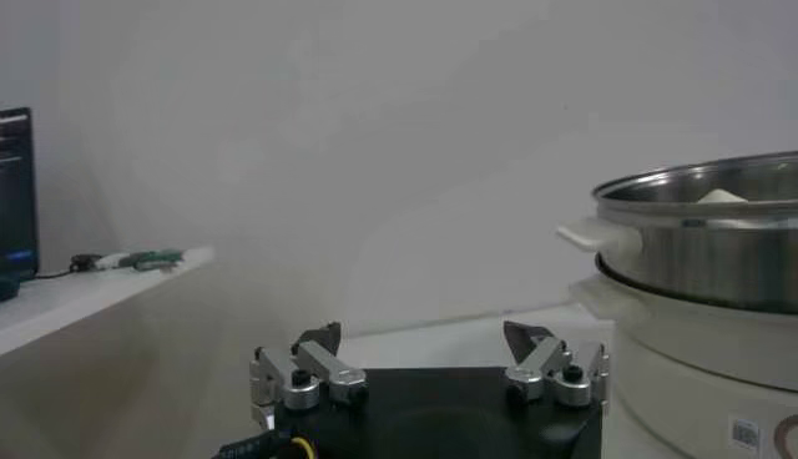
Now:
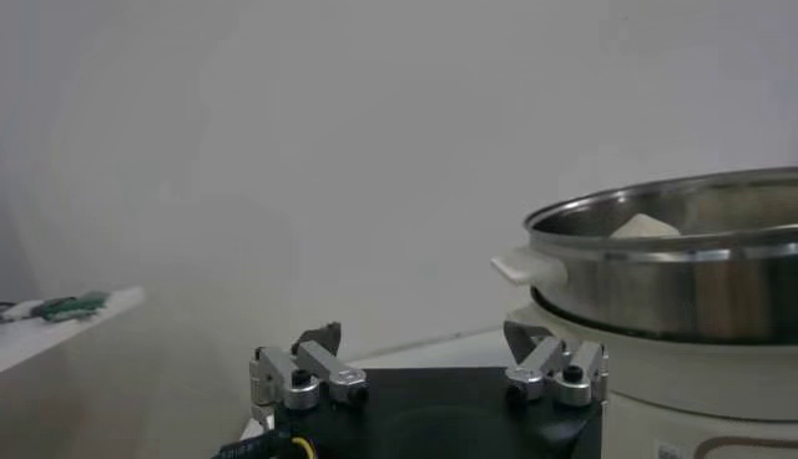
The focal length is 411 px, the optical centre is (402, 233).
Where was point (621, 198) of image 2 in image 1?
[698, 174]
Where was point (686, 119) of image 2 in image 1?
[773, 94]
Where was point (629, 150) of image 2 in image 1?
[703, 127]
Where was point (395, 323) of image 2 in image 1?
[447, 296]
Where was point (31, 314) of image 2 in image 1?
[119, 265]
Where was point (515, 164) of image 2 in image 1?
[578, 140]
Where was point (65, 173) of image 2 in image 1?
[146, 140]
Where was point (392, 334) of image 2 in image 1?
[443, 307]
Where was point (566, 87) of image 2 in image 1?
[638, 60]
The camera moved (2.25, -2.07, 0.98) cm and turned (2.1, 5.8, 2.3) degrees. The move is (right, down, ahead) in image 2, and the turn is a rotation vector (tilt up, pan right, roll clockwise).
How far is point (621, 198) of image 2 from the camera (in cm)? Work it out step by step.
In image 1: (698, 174)
Lens distortion: small
Without the rotation = (698, 174) rotated by (-2.1, -5.8, -2.3) degrees = (636, 182)
Parallax in y = 182 - 198 = -16 px
Pixels from centre = 182 - 233 = -51 px
Depth = (focal length · move down - pixels from centre · move ahead) / parallax = (411 · (-2.07) - (-51) · 0.98) / (-16) = (-850.77 - (-49.98)) / (-16) = -800.79 / (-16) = 50.0 cm
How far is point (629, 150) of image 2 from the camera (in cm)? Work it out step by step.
In image 1: (703, 127)
Lens distortion: small
Without the rotation = (703, 127) rotated by (-2.1, -5.8, -2.3) degrees = (637, 139)
Parallax in y = 139 - 150 = -11 px
Pixels from centre = 139 - 233 = -94 px
Depth = (focal length · move down - pixels from centre · move ahead) / parallax = (411 · (-2.07) - (-94) · 0.98) / (-11) = (-850.77 - (-92.12)) / (-11) = -758.65 / (-11) = 69.0 cm
